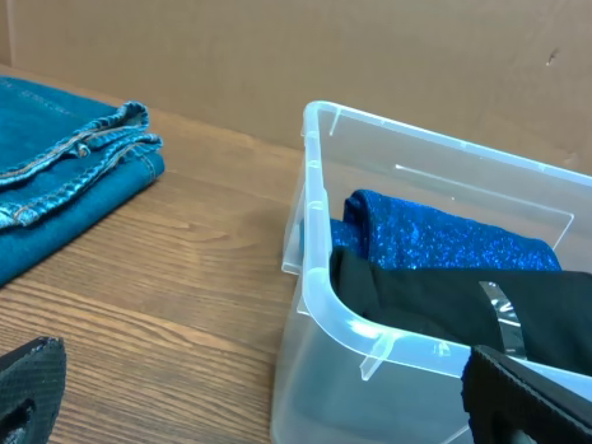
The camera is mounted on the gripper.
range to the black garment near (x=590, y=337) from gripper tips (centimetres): 26.9
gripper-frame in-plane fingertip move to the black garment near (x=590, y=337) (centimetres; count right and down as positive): 20.8, 11.1
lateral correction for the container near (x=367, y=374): right
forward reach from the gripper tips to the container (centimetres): 5.0
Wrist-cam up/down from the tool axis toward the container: down
